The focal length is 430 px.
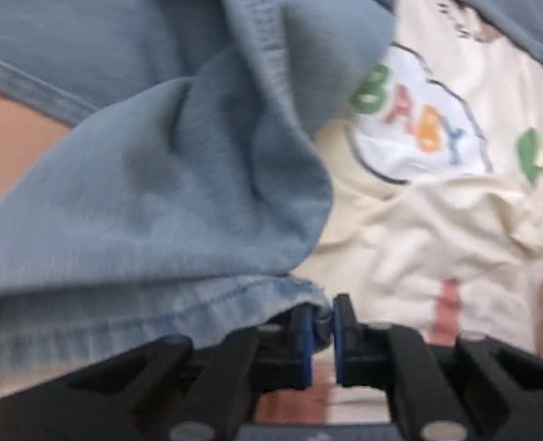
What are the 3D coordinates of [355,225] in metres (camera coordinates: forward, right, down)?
(0.278, 0.055, 0.003)

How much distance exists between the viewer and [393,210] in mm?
293

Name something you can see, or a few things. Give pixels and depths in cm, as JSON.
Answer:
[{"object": "faded blue denim trousers", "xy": [102, 40], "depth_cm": 21.4}]

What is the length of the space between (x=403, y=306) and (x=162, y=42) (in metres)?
0.242

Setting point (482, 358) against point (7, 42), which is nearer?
point (482, 358)

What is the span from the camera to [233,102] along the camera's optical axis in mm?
200

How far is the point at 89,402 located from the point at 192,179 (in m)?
0.146

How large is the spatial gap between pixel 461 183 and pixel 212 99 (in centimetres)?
22.2

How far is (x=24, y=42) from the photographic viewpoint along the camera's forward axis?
0.190 meters

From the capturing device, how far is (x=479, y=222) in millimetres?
331

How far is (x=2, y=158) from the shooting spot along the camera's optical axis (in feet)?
0.616

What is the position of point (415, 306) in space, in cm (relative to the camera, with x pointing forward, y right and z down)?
(30.8, 10.8, 6.6)

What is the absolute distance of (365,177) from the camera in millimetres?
284

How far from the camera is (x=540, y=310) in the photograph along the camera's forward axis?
14.90 inches

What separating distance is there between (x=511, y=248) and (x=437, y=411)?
0.357m

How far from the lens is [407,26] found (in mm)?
326

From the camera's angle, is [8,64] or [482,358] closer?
[482,358]
